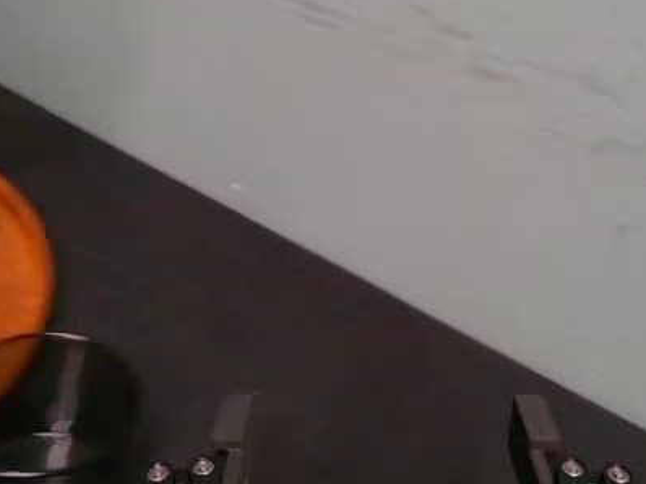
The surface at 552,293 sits 17.0 in from the camera.
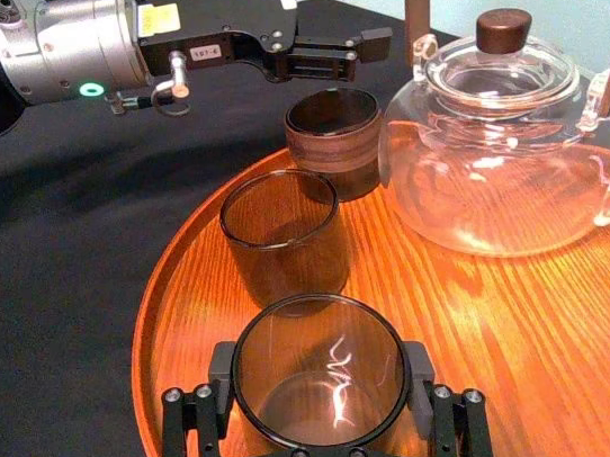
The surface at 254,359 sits 7.3 in from the camera.
